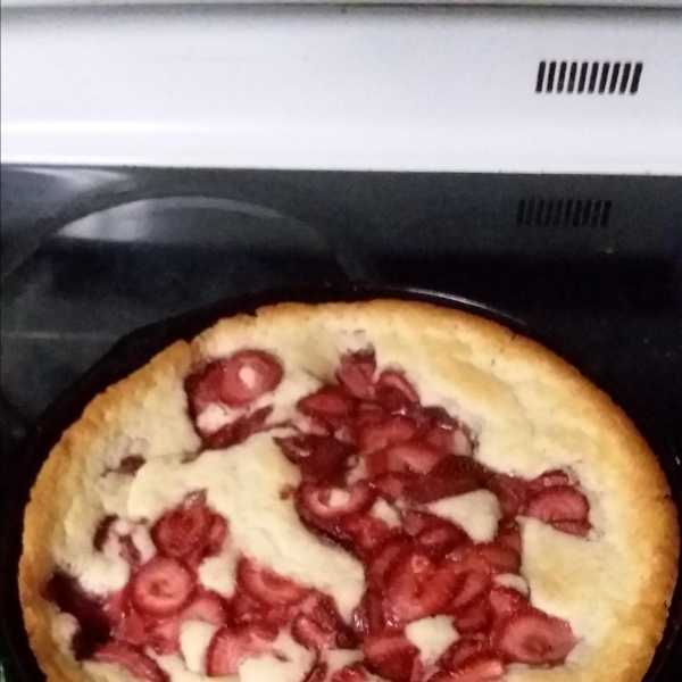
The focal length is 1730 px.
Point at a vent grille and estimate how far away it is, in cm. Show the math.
Location: (589, 77)
Edge pixels: (537, 78), (641, 77)
Size in pixels = √((641 - 537)² + (78 - 77)²) = 104 px
Actual size ≈ 6.2 cm
Depth = focal length · actual size / size in pixels = 1730 · 6.2 / 104 = 103.1 cm
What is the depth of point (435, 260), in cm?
105.7
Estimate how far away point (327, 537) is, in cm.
92.3
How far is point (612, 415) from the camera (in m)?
0.936
